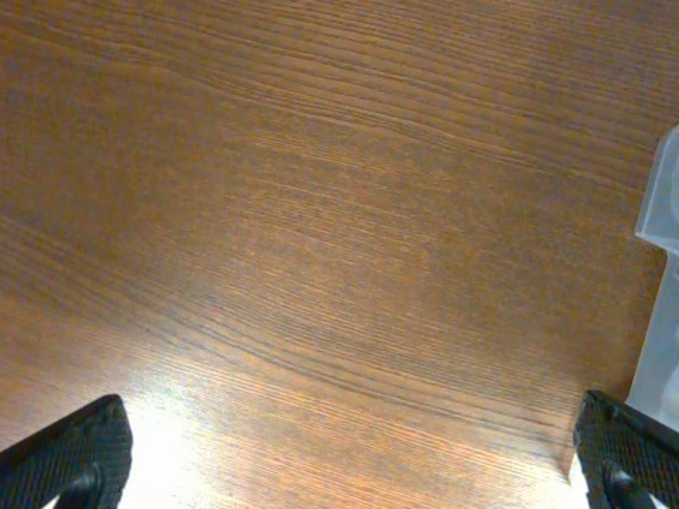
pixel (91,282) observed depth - 32 cm
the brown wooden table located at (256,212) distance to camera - 30 cm
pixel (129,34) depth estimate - 29 cm
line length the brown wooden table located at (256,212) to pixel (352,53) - 11 cm
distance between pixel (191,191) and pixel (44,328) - 15 cm
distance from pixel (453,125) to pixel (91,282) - 26 cm
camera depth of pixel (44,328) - 33 cm
